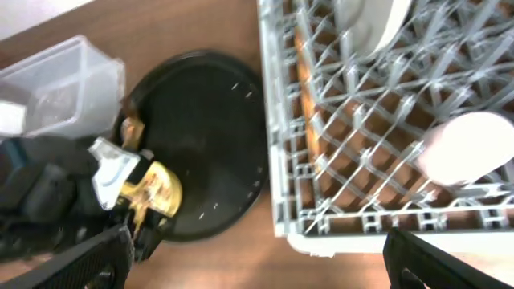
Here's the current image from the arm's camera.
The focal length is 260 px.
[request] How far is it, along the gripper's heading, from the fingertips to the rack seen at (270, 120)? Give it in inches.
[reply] ~9.7 inches
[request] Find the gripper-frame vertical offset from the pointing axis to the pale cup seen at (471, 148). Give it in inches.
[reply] down 1.5 inches
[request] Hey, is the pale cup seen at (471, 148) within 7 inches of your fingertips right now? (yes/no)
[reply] no
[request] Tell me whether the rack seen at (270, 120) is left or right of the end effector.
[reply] right
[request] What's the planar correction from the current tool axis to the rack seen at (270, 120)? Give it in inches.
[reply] right 0.7 inches, down 1.6 inches
